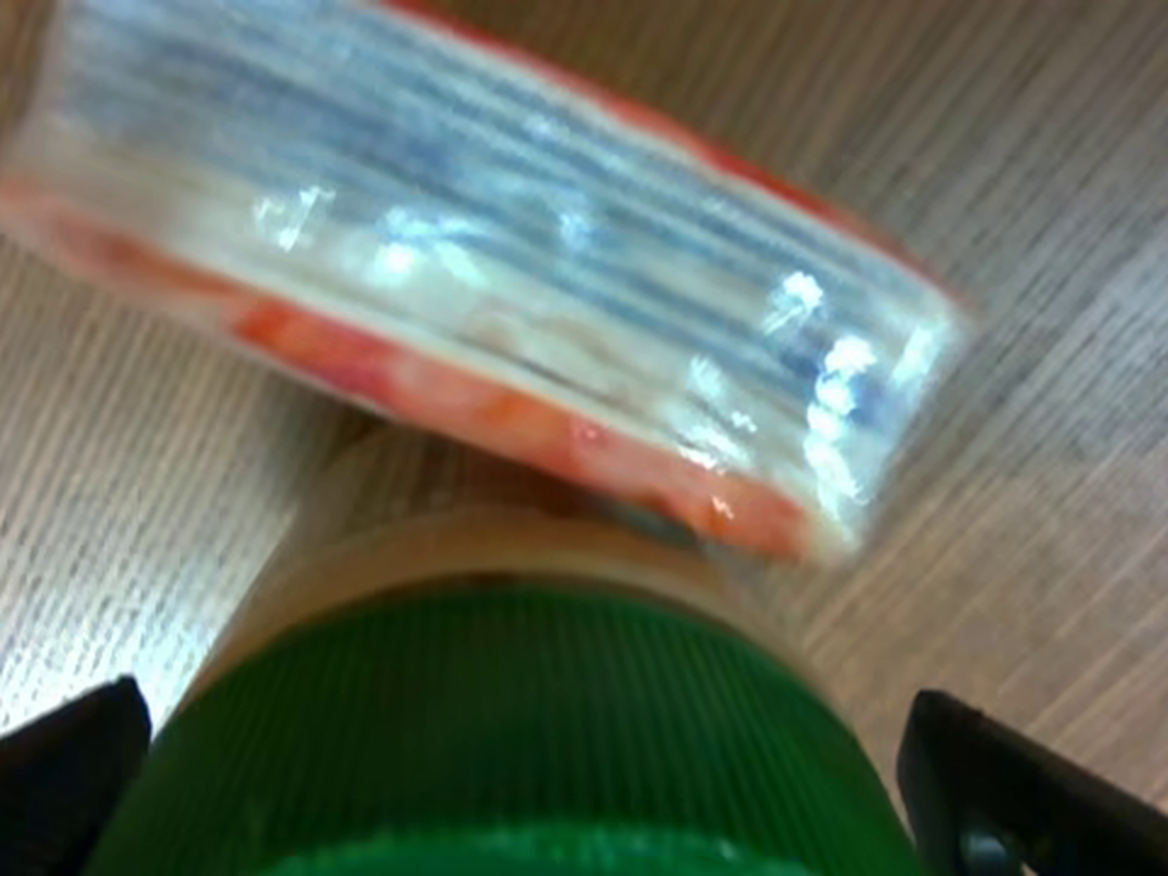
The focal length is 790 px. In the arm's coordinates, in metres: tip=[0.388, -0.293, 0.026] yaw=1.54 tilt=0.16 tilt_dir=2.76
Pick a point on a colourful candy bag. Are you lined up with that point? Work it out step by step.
Colourful candy bag: pixel (312, 169)
Spot straight below the gripper: (512, 592)
Error right in the image ≈ -0.026 m
Error up in the image ≈ 0.064 m
Image right, in the arm's axes = (cos(yaw), sin(yaw)) = (cos(1.54), sin(1.54)) = (0.031, 1.000)
Image up, in the arm's axes = (-sin(yaw), cos(yaw)) = (-1.000, 0.031)
Move = error right × image right + error up × image up = -0.026 × (0.031, 1.000) + 0.064 × (-1.000, 0.031) = (-0.065, -0.024) m
Target = tip + move = (0.388, -0.293) + (-0.065, -0.024) = (0.323, -0.317) m
Distance to move = √((-0.065)² + (-0.024)²) = 0.069 m
Lined up (within 0.02 m)? 0.069 ≥ 0.02, so no
